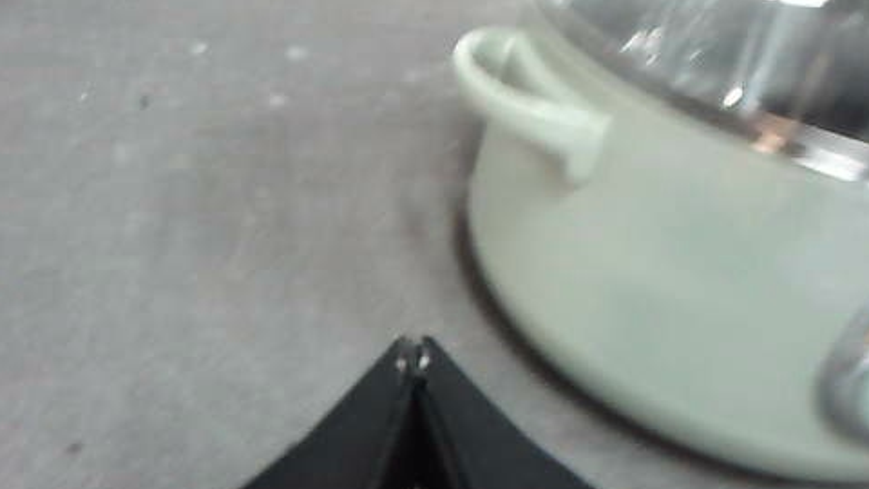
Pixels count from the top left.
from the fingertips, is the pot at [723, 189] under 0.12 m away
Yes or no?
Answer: No
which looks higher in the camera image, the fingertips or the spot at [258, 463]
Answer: The fingertips
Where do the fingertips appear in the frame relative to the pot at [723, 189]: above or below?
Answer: Below
